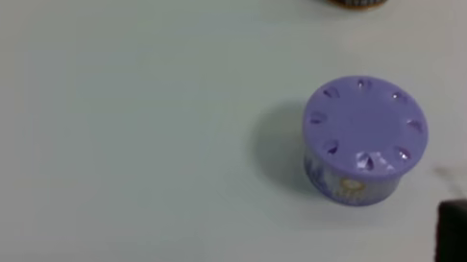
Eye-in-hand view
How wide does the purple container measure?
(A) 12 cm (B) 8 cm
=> (B) 8 cm
